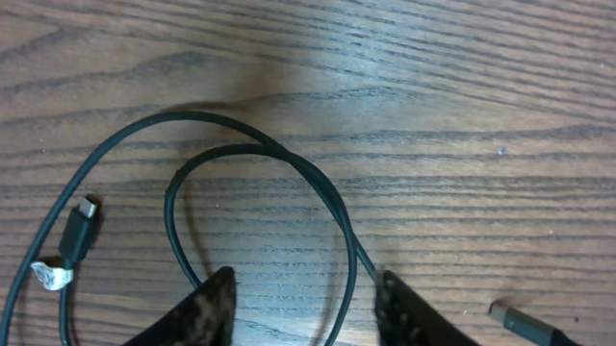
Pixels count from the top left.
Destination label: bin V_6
Distance of the spot at pixel column 271, row 239 from the lens?
Around 15 cm

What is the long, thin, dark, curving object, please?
A cable.

The table at column 434, row 78 or the spot at pixel column 297, row 305, farther from camera?
The spot at pixel column 297, row 305

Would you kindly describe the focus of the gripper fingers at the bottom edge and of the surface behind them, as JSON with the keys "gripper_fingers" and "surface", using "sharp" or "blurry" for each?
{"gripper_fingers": "blurry", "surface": "sharp"}

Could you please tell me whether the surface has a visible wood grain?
Yes, it does.

Estimate how far the table at column 434, row 78 lies from the spot at pixel column 30, row 80 in the physical scene.
Around 17 cm

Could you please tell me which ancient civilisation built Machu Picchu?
Machu Picchu was built by the Inca civilisation.

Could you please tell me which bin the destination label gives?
The destination label gives bin V_6.

I'd like the distance from the camera to the spot at pixel column 30, row 80.
Around 13 cm

